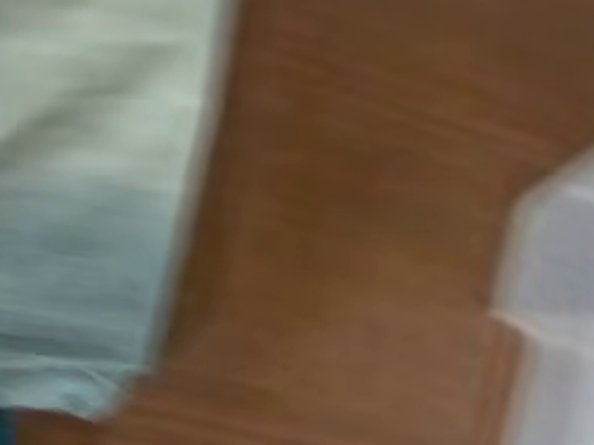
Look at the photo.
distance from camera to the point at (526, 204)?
~14.9 in.
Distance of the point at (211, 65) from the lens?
~12.8 in.
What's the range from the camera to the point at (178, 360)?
~13.2 in.
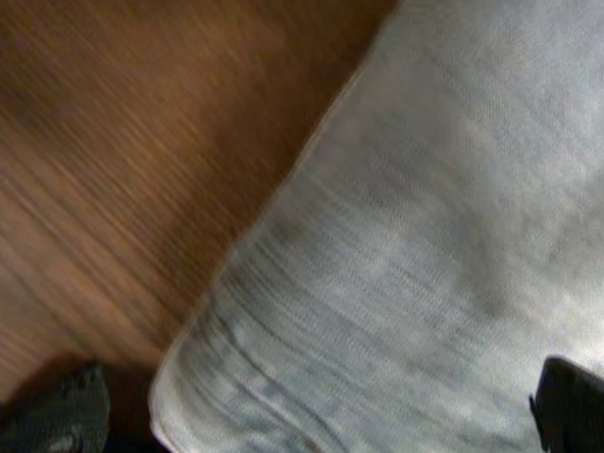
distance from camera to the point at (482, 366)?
~4.2 in.
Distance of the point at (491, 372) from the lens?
~4.2 in.
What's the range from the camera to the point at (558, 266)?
~4.2 in.
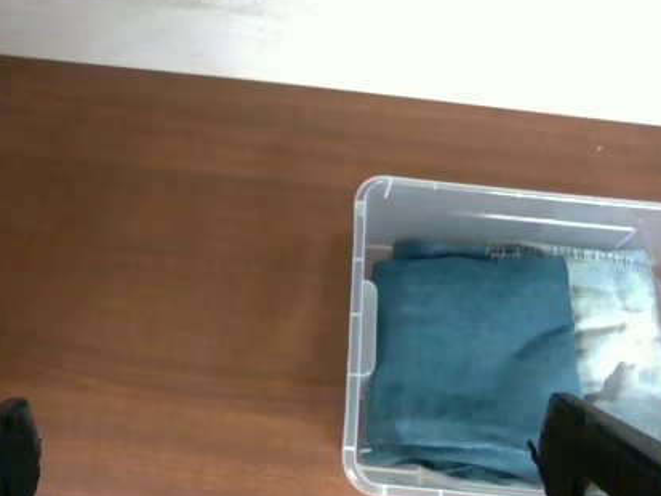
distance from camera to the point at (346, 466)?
~15.8 in.
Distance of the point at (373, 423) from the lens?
~18.3 in.
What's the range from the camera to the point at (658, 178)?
~27.1 in.
